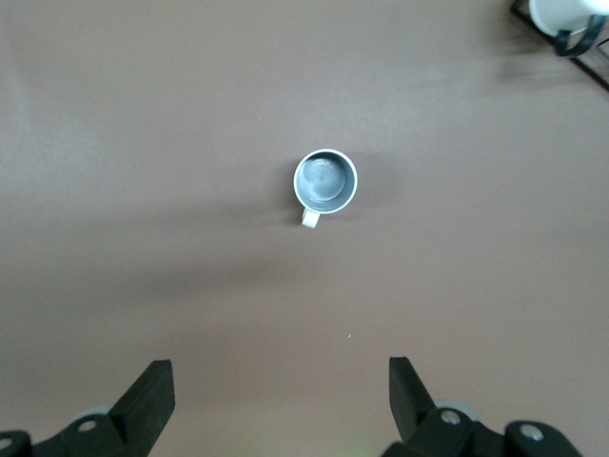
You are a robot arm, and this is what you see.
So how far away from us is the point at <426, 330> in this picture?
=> Somewhere near 618 millimeters.
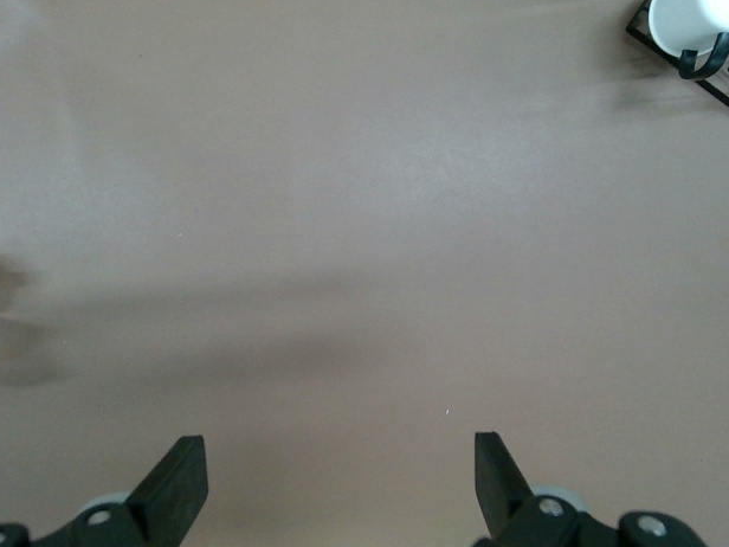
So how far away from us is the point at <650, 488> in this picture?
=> Somewhere near 649 millimeters.
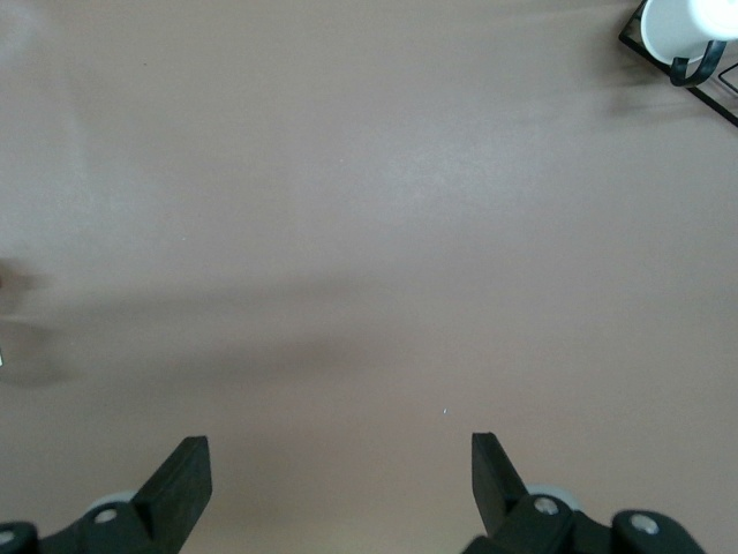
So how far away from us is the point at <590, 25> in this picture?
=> Somewhere near 557 millimeters.
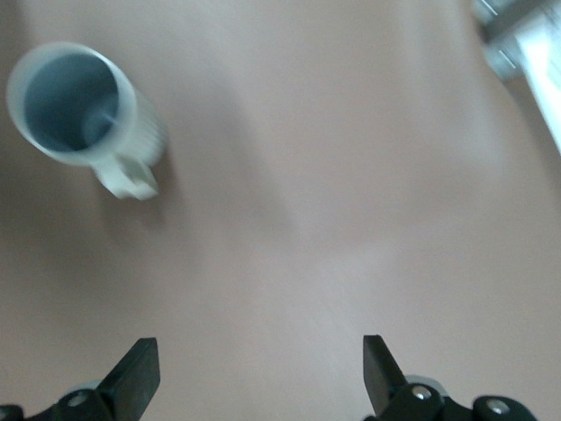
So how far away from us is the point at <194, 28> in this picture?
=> Somewhere near 335 millimeters.
